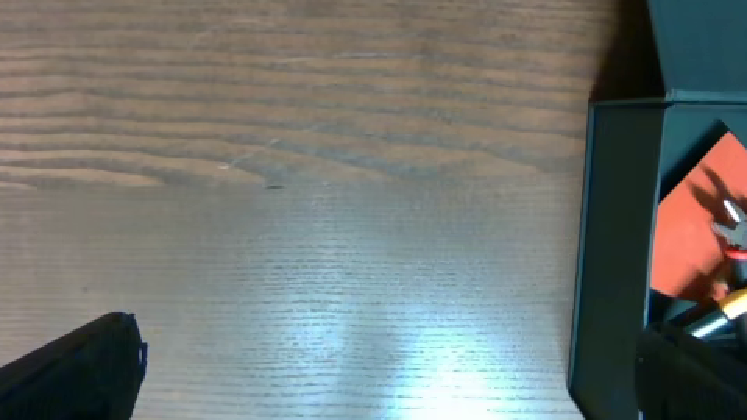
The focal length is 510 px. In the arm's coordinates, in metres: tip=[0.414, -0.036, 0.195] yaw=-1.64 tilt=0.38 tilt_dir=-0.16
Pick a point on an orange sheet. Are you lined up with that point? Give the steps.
Orange sheet: at (724, 178)
Spot straight below the gripper: (375, 197)
Offset right in the image ≈ 0.197 m
Offset up in the image ≈ 0.015 m
Image right, in the arm's axes = (cos(yaw), sin(yaw)) = (cos(-1.64), sin(-1.64)) = (-0.069, -0.998)
Image up, in the arm's axes = (-sin(yaw), cos(yaw)) = (0.998, -0.069)
Move = offset right × image right + offset up × image up = 0.197 × (-0.069, -0.998) + 0.015 × (0.998, -0.069) = (0.001, -0.198) m
Target = tip + move = (0.414, -0.036) + (0.001, -0.198) = (0.415, -0.234) m
Distance to move = √(0.001² + (-0.198)²) = 0.198 m
Lined up (within 0.02 m)? 0.198 ≥ 0.02, so no
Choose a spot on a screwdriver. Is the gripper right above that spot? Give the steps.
Screwdriver: at (741, 298)
Spot straight below the gripper: (375, 197)
Offset right in the image ≈ 0.196 m
Offset up in the image ≈ -0.049 m
Image right, in the arm's axes = (cos(yaw), sin(yaw)) = (cos(-1.64), sin(-1.64)) = (-0.069, -0.998)
Image up, in the arm's axes = (-sin(yaw), cos(yaw)) = (0.998, -0.069)
Move = offset right × image right + offset up × image up = 0.196 × (-0.069, -0.998) + (-0.049) × (0.998, -0.069) = (-0.062, -0.192) m
Target = tip + move = (0.414, -0.036) + (-0.062, -0.192) = (0.352, -0.228) m
Distance to move = √((-0.062)² + (-0.192)²) = 0.202 m
Lined up (within 0.02 m)? 0.202 ≥ 0.02, so no
